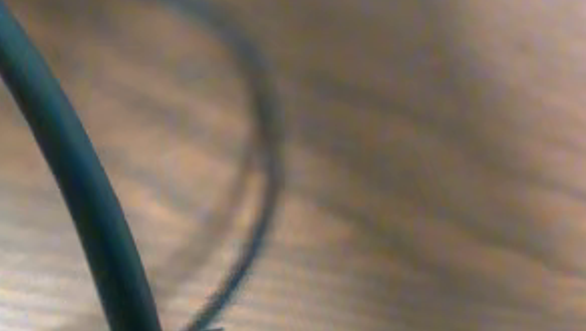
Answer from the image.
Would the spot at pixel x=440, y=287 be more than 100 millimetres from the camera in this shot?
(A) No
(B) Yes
B
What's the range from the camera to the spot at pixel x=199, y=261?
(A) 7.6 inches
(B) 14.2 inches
A
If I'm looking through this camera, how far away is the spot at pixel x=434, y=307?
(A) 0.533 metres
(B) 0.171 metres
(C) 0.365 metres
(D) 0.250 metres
D
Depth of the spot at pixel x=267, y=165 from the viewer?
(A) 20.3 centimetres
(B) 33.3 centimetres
A
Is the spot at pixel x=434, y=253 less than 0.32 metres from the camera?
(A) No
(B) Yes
B
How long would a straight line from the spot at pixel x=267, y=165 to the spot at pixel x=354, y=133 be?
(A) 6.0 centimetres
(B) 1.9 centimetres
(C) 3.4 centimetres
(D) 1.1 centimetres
C
